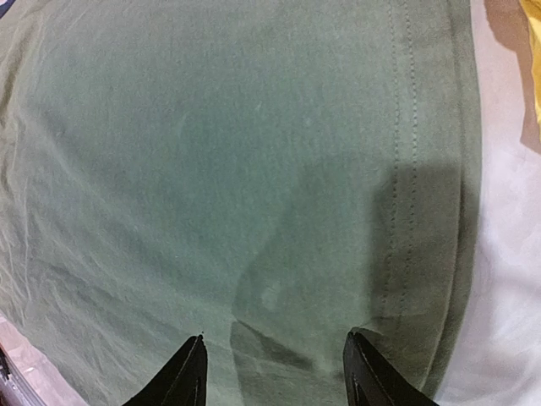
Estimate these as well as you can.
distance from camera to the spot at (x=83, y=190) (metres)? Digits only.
0.151
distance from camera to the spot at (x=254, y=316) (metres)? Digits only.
0.111
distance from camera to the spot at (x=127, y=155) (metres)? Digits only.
0.134
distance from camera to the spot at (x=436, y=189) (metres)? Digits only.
0.084
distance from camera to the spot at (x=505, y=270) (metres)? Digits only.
0.075
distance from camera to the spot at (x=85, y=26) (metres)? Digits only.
0.153
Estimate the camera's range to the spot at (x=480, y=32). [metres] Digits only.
0.073
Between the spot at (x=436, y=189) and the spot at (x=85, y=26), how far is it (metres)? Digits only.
0.238
